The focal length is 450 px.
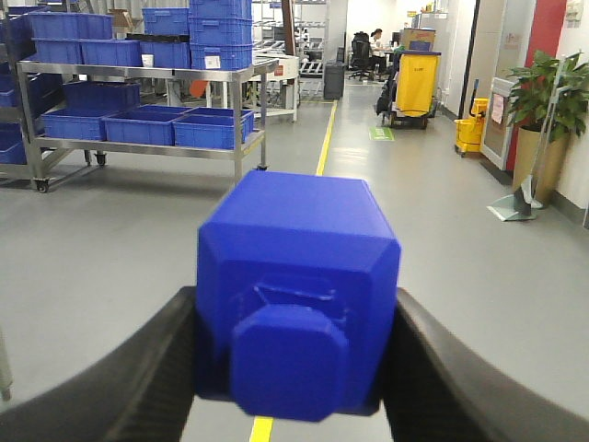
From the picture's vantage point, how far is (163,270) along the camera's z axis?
2.24 metres

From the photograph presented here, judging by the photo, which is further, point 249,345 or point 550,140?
point 550,140

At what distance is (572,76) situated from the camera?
2808 millimetres

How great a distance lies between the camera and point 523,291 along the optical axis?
7.103 feet

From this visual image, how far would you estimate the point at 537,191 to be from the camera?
3.18 meters

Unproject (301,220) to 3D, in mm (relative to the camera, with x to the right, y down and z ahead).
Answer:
(1, 3, 114)

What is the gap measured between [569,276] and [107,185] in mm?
2989

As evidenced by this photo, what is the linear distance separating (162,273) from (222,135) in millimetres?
1067

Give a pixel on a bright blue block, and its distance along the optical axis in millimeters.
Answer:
[299, 276], 100 millimeters

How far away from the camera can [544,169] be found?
3.11 meters

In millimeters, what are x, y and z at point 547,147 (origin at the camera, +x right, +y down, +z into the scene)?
(1653, -391, 3039)

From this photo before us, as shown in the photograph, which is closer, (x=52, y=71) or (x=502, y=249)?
(x=502, y=249)

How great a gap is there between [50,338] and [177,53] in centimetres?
187.7

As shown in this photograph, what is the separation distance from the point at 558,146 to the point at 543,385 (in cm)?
198.9

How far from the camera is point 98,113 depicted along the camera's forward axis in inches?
130.23

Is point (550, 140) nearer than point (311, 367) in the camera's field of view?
No

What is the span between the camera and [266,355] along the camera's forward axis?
0.310 ft

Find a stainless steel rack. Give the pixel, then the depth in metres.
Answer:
(138,66), 2.944 metres

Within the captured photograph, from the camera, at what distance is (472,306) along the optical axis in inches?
79.88
